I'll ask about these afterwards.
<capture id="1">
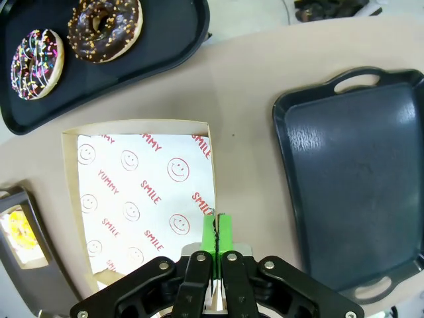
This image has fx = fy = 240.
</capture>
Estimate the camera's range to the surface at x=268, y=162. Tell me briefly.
It's about 0.346m away.

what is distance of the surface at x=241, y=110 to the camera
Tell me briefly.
The camera is 0.336m from the surface at x=241, y=110.

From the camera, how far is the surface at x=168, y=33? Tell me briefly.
The surface at x=168, y=33 sits about 0.318m away.

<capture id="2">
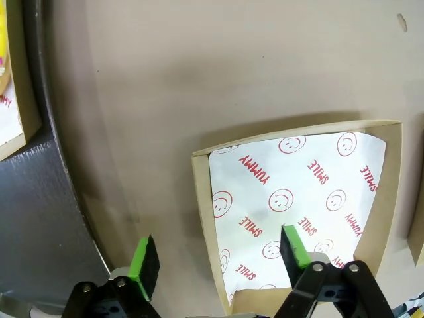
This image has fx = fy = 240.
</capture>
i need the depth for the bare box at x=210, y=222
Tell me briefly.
The camera is 0.147m from the bare box at x=210, y=222.

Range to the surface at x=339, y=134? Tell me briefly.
It's about 0.149m away.

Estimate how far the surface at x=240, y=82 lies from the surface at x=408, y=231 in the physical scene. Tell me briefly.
Roughly 0.223m in a straight line.

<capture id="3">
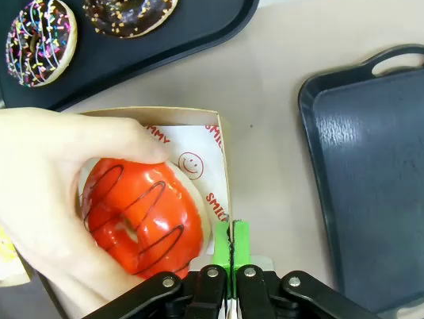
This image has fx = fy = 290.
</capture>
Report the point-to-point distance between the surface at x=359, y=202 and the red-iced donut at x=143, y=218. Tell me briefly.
About 0.285m apart.

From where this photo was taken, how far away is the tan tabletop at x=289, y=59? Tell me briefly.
Close to 0.321m.

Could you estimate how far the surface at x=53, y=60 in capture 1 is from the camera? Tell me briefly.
0.292m, roughly.

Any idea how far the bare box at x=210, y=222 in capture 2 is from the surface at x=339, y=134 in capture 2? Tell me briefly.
Approximately 0.105m.

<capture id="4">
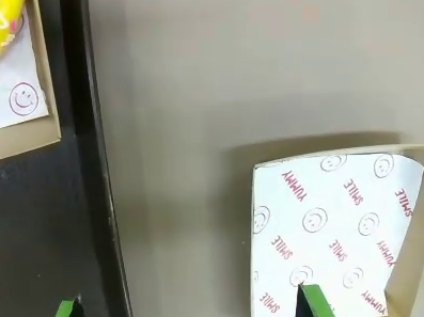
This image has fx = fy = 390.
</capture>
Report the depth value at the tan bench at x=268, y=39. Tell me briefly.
Roughly 0.218m.

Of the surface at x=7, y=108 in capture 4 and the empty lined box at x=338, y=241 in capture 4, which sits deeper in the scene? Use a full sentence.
The empty lined box at x=338, y=241 in capture 4 is the more distant one.

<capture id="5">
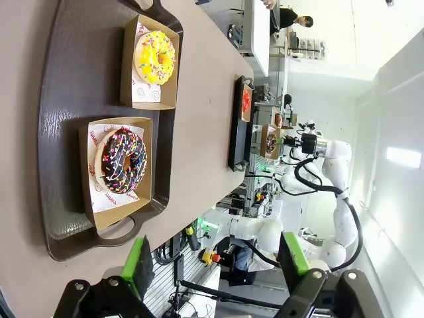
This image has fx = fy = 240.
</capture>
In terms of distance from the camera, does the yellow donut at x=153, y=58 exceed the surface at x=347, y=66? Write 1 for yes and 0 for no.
0

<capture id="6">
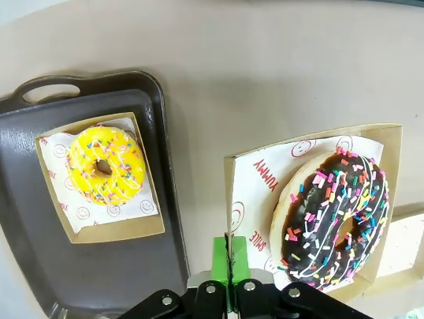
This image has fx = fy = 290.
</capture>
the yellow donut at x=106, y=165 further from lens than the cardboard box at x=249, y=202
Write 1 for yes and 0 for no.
1

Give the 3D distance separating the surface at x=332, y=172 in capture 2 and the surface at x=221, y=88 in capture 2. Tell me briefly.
I get 0.098m.

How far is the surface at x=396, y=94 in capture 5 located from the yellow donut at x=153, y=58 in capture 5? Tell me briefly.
It's about 3.815m.

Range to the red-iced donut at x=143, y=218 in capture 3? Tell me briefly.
0.162m or so.

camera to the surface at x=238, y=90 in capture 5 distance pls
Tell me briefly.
0.907m or so.

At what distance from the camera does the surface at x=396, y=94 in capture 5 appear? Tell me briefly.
Its depth is about 2.727m.

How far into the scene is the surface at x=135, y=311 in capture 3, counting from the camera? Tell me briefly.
The depth is 0.082m.

